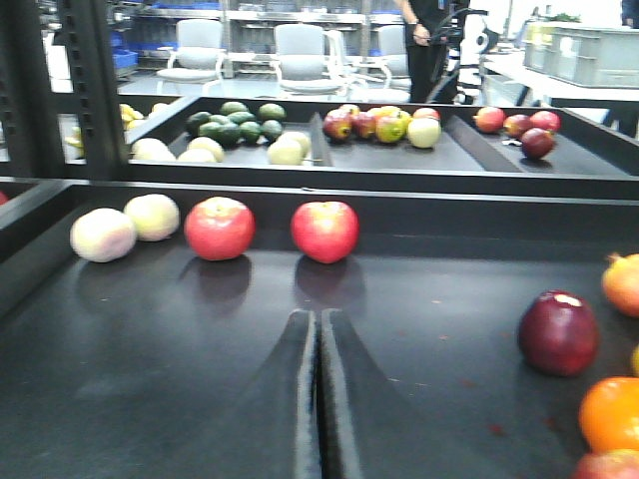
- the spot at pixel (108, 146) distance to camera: 849 mm.
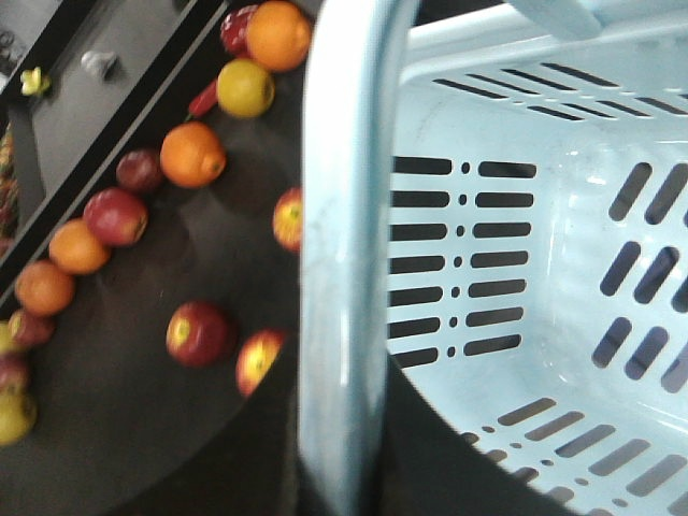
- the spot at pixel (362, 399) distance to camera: 80 mm.
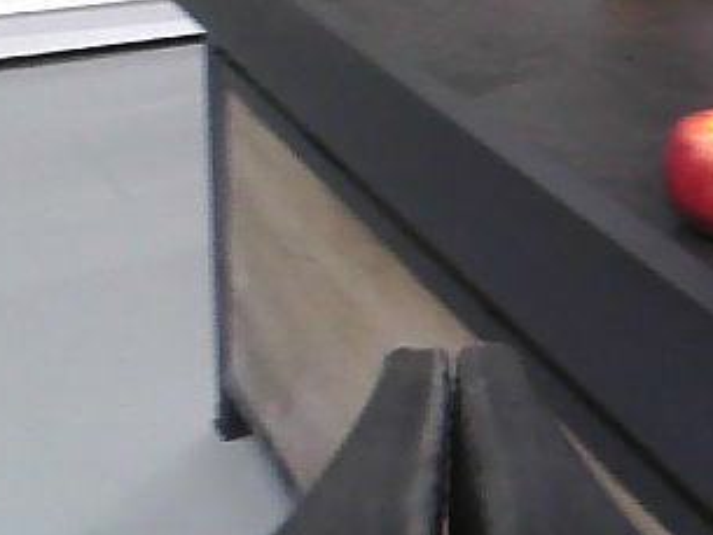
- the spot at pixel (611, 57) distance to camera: 1004 mm.
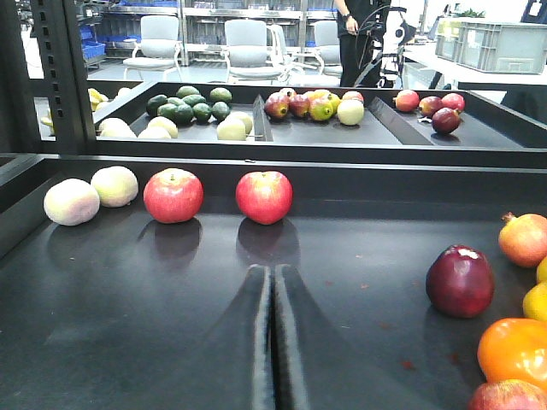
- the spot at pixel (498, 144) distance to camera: 1202 mm.
